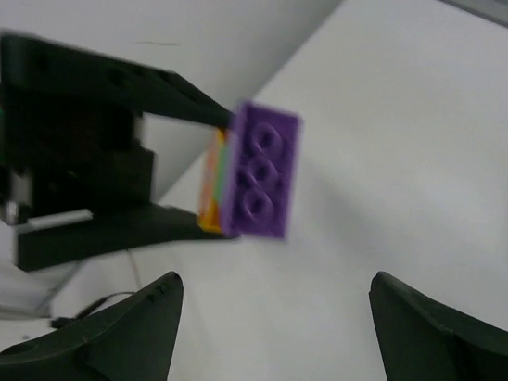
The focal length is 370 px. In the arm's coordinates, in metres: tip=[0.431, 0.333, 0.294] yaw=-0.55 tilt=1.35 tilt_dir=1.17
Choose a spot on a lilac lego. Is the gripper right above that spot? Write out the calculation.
Lilac lego: at (264, 133)
Going straight down, the gripper lands at: (440, 355)
Gap right in the image: about 0.002 m
Gap up in the image: about 0.068 m
Image right, in the arm's axes = (cos(yaw), sin(yaw)) = (cos(-0.55), sin(-0.55)) = (0.853, -0.523)
Image up, in the arm's axes = (-sin(yaw), cos(yaw)) = (0.523, 0.853)
Move = gap right * image right + gap up * image up = 0.002 * (0.853, -0.523) + 0.068 * (0.523, 0.853) = (0.037, 0.057) m
Goal = tip + move = (0.431, 0.333) + (0.037, 0.057) = (0.468, 0.390) m
Distance to move = sqrt(0.037^2 + 0.057^2) = 0.068 m
Lined up (within 0.02 m)? 0.068 >= 0.02, so no
